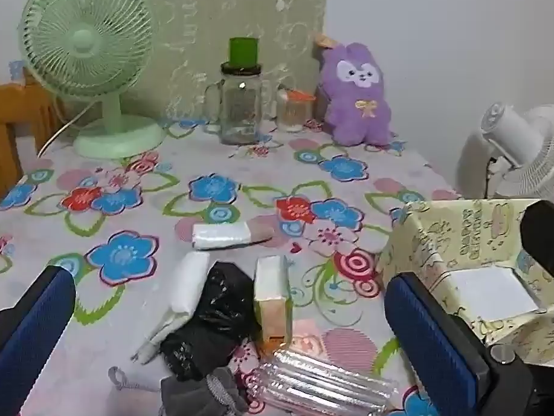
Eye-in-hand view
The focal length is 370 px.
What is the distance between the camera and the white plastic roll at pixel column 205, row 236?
40.8 centimeters

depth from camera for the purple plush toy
66.3 centimeters

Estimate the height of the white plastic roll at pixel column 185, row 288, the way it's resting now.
8.1 centimeters

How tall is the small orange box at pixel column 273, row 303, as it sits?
8.2 centimeters

